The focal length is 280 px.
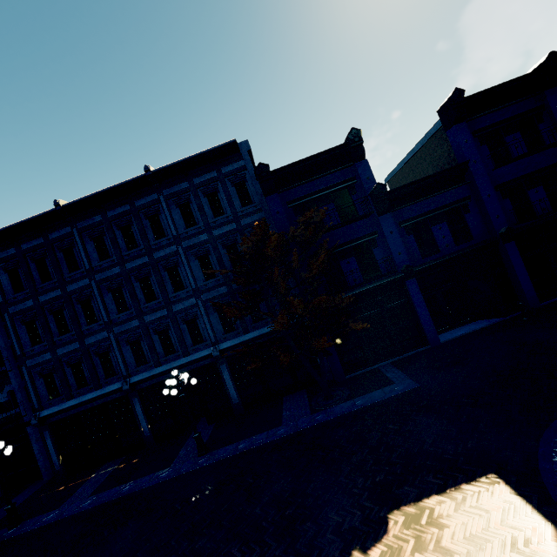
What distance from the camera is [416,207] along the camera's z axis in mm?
14336

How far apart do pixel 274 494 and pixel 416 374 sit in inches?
294

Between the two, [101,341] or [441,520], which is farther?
[101,341]

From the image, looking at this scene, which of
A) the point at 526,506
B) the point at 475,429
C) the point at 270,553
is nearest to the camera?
the point at 526,506

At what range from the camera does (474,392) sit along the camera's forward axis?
9250mm

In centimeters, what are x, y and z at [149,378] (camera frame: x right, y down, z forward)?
(-673, 519, 1449)

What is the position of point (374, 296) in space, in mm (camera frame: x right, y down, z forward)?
(4888, 907, 14156)

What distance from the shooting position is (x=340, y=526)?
6.25 m

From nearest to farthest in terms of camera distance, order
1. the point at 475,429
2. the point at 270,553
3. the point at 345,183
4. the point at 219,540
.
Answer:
the point at 270,553 < the point at 219,540 < the point at 475,429 < the point at 345,183

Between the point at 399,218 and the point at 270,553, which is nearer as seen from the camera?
the point at 270,553

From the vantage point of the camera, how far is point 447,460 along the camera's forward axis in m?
6.94

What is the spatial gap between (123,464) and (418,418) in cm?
1392

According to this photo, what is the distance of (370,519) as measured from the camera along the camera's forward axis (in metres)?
6.17

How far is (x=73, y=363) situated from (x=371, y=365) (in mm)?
15669

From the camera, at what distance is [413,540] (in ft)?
17.7

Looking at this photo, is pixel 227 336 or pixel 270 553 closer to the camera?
pixel 270 553

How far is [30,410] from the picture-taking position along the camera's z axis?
15.9 metres

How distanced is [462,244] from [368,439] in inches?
431

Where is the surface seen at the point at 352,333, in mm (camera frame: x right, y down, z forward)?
(3789, 2814, 14180)

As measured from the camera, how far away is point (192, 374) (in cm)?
1462

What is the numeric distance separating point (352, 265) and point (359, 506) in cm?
998

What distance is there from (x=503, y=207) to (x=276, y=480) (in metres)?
16.2

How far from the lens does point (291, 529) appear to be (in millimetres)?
6656
